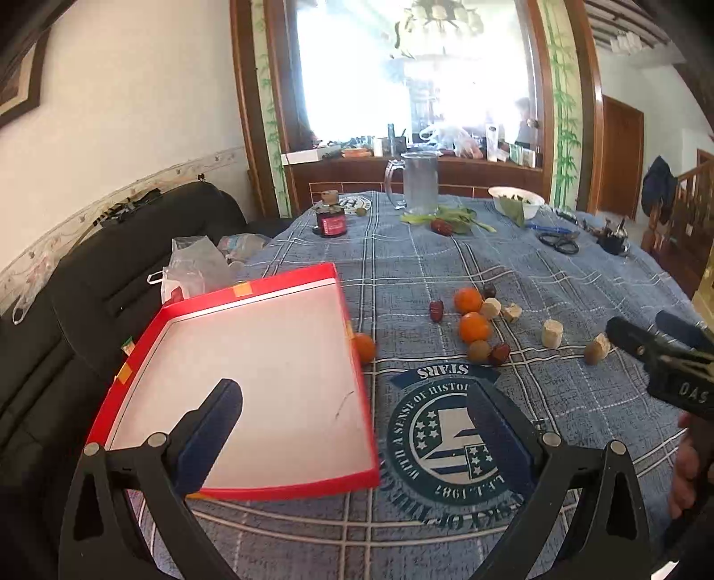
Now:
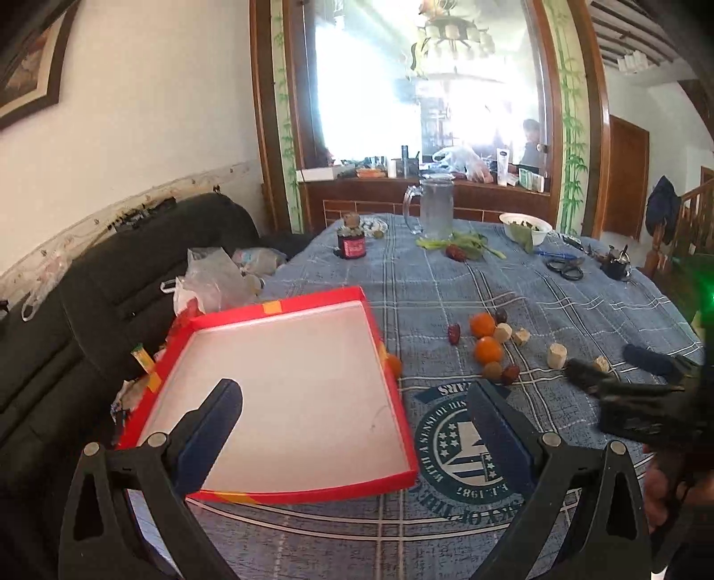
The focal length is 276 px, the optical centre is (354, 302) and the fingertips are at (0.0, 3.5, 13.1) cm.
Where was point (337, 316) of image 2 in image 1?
[308, 296]
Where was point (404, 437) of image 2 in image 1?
[369, 428]
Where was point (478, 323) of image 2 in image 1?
[463, 298]
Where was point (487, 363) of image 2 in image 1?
[473, 342]
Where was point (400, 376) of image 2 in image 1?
[375, 358]
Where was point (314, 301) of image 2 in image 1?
[285, 281]
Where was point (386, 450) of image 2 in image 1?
[350, 442]
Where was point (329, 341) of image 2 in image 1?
[299, 322]
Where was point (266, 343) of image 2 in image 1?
[237, 328]
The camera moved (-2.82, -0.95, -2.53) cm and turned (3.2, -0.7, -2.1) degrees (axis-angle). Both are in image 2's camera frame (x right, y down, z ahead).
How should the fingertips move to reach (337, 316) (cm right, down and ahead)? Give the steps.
In image 1: (308, 296)
Lens distortion: small
Without the rotation = (308, 296) rotated by (-3.2, 0.7, 2.1) degrees = (311, 310)
Shift in x = 311 − 337 = -26 px
Pixels from centre = 311 − 354 = -43 px
Depth = (focal length × move right − pixels from centre × move ahead) ÷ shift = (276 × (-2.82) − (-43) × (-2.53)) ÷ (-26) = (-778.32 − 108.79) ÷ (-26) = -887.11 ÷ (-26) = 34.1 cm
Right of the camera = (x − centre x) × depth ÷ focal length = (337 − 354) × 34.1 ÷ 276 = -2.1 cm
Down from the camera = (y − centre y) × depth ÷ focal length = (316 − 302) × 34.1 ÷ 276 = 1.7 cm
Offset = (right, down, depth) − fingertips = (-2.1, 1.7, 34.1) − (0.0, 3.5, 13.1) = (-2.1, -1.8, 21.0) cm
If I closed now, would that point be between the fingertips? no
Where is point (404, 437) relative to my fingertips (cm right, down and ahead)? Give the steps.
In image 1: (369, 428)
Lens distortion: too large to triangulate
Depth by eye ≈ 17.7 cm
Right of the camera ≈ 3.6 cm
Down from the camera ≈ 9.6 cm
Offset = (right, down, depth) − fingertips = (3.6, 9.6, 17.7) − (0.0, 3.5, 13.1) = (3.6, 6.1, 4.6) cm
If I closed now, would that point be between the fingertips? no
